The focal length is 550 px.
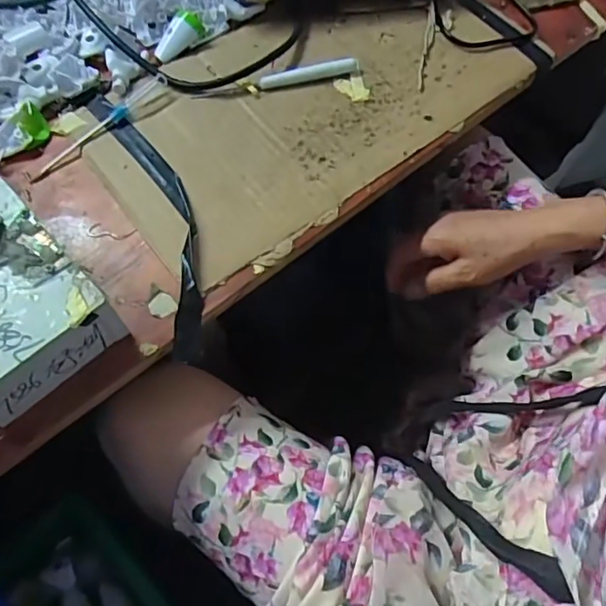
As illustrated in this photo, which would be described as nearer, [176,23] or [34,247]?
[34,247]

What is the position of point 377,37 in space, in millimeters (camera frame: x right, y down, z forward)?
(64, -227, 473)

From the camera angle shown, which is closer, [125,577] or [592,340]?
[592,340]

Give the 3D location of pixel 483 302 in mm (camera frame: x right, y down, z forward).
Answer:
(162, 0, 497)

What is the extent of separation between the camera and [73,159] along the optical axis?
1.371ft

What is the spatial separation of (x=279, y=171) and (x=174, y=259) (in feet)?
0.349

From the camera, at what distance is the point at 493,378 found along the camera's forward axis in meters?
0.494

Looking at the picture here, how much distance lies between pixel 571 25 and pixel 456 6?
0.342 feet

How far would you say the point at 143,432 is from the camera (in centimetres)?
39.0

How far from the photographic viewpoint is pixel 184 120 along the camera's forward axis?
43.5cm

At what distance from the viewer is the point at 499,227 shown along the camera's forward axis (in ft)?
1.422

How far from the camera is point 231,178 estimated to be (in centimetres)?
41.2

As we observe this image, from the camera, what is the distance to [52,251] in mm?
325

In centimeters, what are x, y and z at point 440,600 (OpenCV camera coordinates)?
(8.4, 18.3, 34.0)

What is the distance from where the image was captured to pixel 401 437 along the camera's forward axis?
565mm

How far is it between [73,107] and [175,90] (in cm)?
8.1

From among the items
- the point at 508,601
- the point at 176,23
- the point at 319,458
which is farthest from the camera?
the point at 176,23

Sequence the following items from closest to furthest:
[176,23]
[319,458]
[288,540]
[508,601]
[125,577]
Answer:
[508,601] < [288,540] < [319,458] < [176,23] < [125,577]

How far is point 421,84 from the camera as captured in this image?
1.491 ft

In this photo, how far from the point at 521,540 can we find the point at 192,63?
41.6cm

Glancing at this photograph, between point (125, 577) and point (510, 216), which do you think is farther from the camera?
point (125, 577)

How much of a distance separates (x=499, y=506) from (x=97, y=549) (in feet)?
1.195

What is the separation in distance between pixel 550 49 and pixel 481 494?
0.374m
